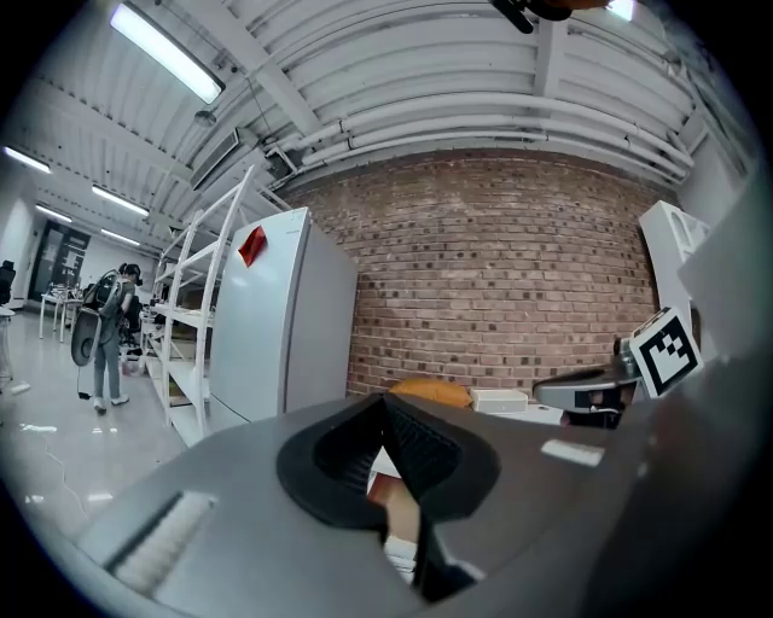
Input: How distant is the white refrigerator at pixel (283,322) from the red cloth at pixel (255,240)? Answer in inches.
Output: 15.2 inches
